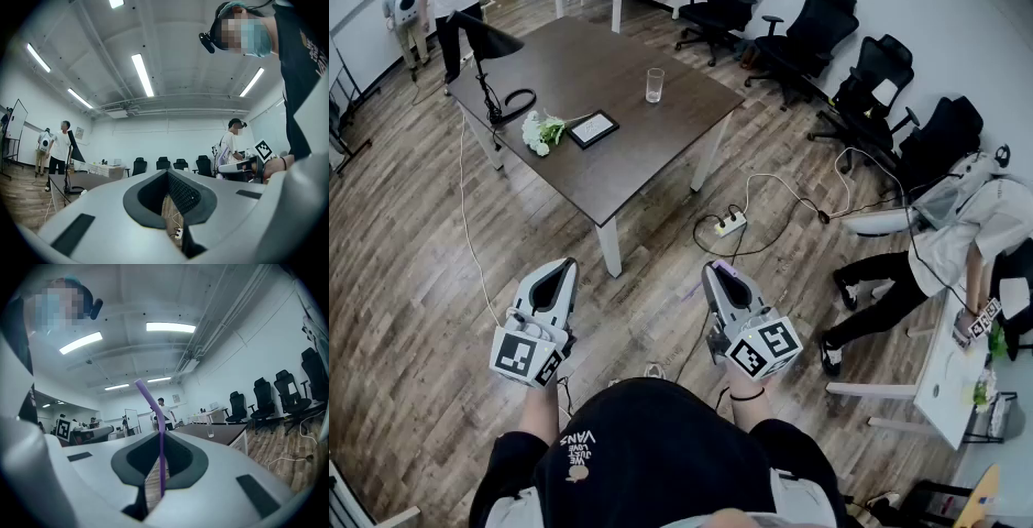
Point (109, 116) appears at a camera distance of 3.55 metres.
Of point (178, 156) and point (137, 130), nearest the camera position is point (178, 156).
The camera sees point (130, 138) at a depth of 3.04 metres.
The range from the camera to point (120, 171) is 2.62 metres.
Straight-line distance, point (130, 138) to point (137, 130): 0.46 metres.
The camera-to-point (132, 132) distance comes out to 3.15 metres.
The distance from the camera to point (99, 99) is 2.69 metres.
